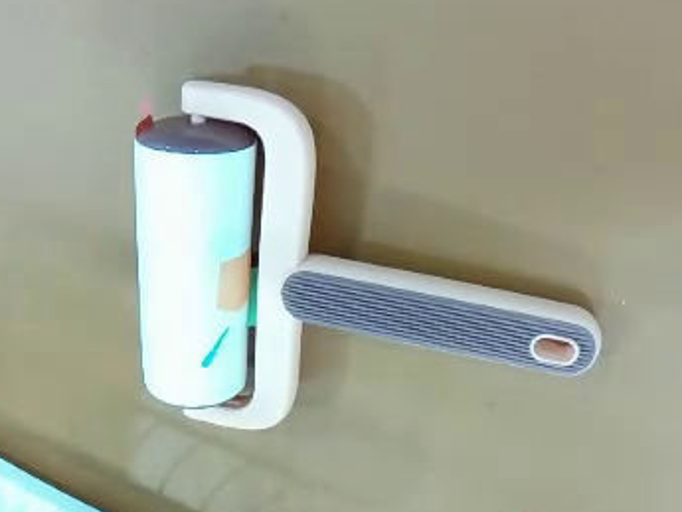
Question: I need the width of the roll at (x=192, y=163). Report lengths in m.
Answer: 0.038 m

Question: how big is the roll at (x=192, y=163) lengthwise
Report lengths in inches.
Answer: About 4.1 in, I think.

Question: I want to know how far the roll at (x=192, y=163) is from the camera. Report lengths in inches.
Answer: It's about 8.3 in away.

